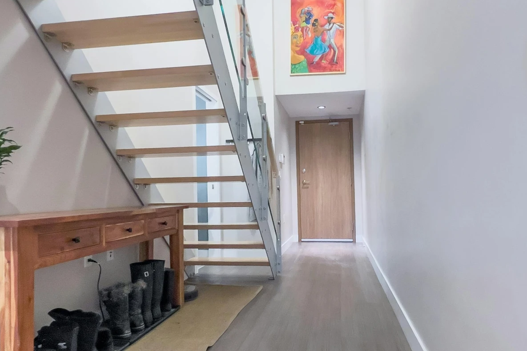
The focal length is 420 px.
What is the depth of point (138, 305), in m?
2.45
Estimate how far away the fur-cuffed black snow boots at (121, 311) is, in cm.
234.4
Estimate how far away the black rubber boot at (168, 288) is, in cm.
297.1
